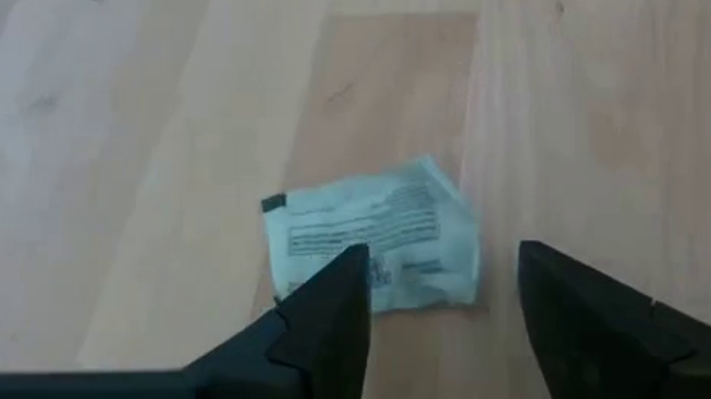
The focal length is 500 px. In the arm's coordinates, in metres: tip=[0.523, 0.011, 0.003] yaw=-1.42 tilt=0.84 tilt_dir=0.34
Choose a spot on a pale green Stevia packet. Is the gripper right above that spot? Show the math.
Pale green Stevia packet: at (378, 242)
Going straight down, the gripper lands at: (441, 258)
Error right in the picture ≈ -0.013 m
Error up in the picture ≈ 0.003 m
Picture right, in the arm's axes = (cos(yaw), sin(yaw)) = (cos(-1.42), sin(-1.42)) = (0.150, -0.989)
Picture up, in the arm's axes = (-sin(yaw), cos(yaw)) = (0.989, 0.150)
Move = error right * picture right + error up * picture up = -0.013 * (0.150, -0.989) + 0.003 * (0.989, 0.150) = (0.001, 0.013) m
Target = tip + move = (0.523, 0.011) + (0.001, 0.013) = (0.524, 0.024) m
Length of the move = sqrt(0.001^2 + 0.013^2) = 0.013 m
Lined up (within 0.02 m)? 0.013 < 0.02, so yes
